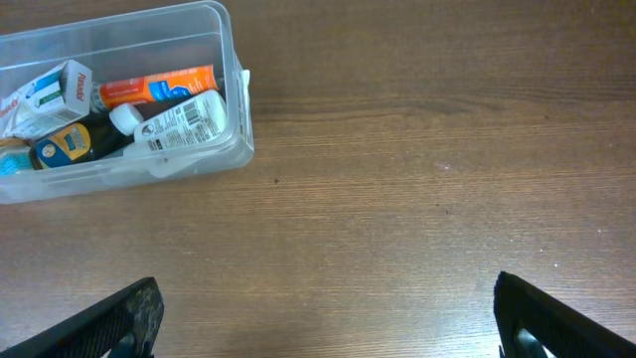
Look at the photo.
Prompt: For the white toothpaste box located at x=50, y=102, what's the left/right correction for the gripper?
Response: That's 25.4cm to the left.

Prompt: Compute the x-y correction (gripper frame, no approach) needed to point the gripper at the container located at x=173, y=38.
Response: It's 13.7cm to the left and 6.5cm up.

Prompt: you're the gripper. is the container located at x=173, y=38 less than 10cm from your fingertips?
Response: no

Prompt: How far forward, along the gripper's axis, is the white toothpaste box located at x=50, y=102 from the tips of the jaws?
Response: About 23.2cm, forward only.

